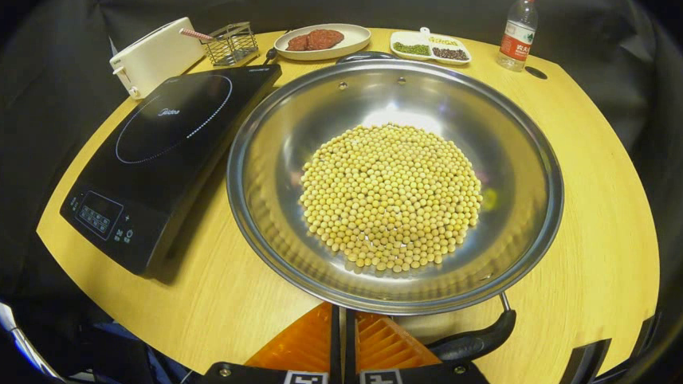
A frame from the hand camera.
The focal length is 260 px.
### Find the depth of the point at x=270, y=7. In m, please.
around 0.531 metres

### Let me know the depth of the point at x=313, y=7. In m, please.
around 0.524 metres

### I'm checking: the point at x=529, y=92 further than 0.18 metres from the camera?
yes

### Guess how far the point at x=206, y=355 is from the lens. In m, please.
around 0.170 metres

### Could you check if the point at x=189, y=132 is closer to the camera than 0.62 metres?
yes

